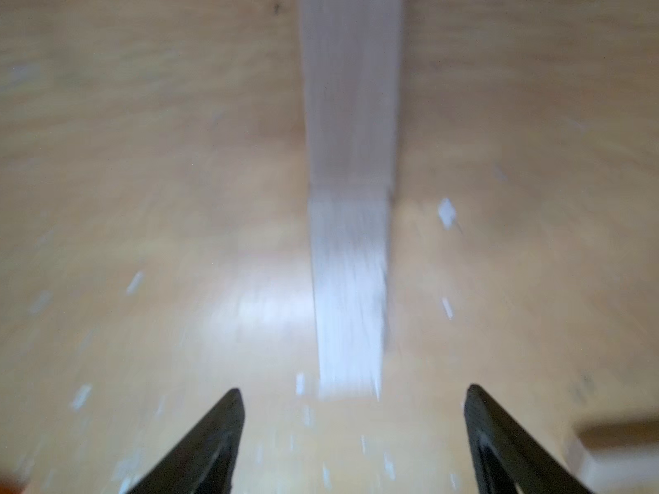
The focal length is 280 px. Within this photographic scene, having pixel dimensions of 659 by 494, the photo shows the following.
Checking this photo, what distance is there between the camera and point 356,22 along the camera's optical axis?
82 mm

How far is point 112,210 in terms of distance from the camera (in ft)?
0.400

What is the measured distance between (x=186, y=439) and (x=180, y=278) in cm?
7.5

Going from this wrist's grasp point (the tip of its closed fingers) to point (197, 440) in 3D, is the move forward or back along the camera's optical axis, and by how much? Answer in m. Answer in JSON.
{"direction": "back", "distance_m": 0.022}

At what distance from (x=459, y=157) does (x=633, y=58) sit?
6.7cm

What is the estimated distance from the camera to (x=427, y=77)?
0.319 ft

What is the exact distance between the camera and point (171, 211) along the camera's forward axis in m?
0.121

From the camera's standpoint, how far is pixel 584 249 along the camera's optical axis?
121mm

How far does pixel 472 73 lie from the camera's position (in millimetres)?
96

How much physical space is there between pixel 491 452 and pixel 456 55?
4.68 inches

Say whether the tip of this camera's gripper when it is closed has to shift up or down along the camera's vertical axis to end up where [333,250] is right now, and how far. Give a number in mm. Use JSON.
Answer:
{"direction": "up", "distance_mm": 49}

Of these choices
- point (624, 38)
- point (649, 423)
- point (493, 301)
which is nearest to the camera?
point (624, 38)

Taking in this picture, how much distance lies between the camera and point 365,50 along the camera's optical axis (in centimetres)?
8.5

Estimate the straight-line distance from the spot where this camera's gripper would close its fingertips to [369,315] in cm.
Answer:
3.6

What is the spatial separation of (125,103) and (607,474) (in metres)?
0.329

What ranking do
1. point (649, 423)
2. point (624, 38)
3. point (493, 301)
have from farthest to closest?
point (649, 423) > point (493, 301) > point (624, 38)

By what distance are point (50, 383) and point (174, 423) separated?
67 millimetres

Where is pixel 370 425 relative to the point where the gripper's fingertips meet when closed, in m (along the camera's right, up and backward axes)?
(0.019, -0.052, -0.073)

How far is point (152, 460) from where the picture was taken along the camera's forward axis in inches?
7.34

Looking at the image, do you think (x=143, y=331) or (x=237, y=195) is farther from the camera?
(x=143, y=331)

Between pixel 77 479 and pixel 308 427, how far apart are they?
161 millimetres

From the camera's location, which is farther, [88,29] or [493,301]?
[493,301]

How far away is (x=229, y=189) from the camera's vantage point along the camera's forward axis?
11.7 centimetres

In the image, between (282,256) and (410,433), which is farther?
(410,433)

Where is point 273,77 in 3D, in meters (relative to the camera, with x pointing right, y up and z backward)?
(-0.020, 0.057, -0.100)

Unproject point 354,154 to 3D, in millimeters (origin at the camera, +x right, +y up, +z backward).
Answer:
(9, 30, -97)

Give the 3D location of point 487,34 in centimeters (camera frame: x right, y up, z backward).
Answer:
(5.5, 6.9, -9.2)
